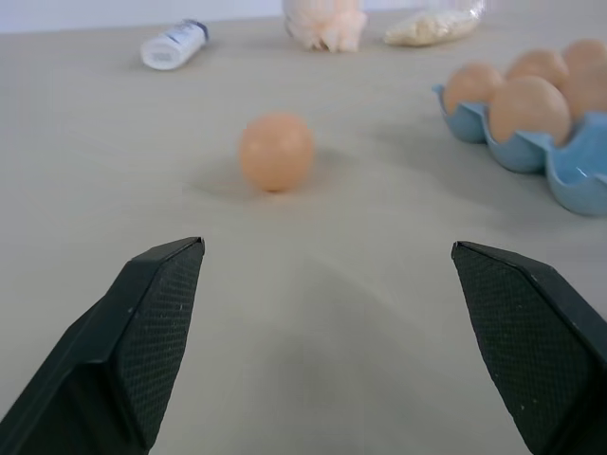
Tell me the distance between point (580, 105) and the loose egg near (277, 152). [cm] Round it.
Just about 18 cm.
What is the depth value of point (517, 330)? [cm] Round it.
7 cm or so.
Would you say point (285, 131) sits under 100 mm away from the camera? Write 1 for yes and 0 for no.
0
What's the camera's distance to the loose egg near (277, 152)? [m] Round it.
The loose egg near (277, 152) sits about 0.19 m away.
